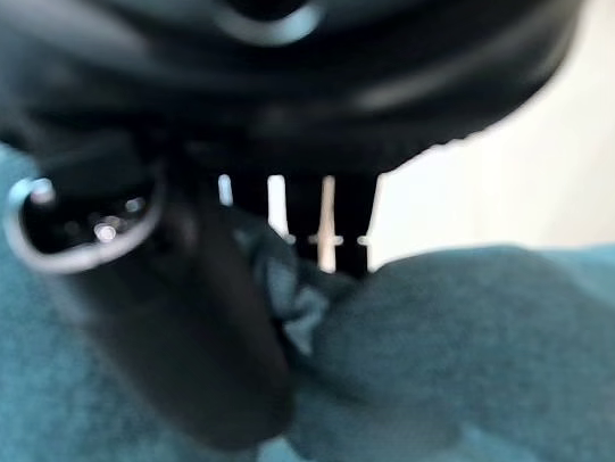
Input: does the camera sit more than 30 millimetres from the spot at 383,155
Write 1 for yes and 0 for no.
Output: 1
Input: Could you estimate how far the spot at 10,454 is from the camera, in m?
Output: 0.064 metres.
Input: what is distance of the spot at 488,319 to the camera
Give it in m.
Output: 0.084 metres.
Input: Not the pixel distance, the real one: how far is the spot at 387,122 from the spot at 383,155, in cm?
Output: 1.1 centimetres.
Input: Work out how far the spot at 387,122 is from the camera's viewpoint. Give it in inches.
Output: 2.1 inches.
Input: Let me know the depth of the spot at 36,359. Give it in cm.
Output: 6.9 centimetres.
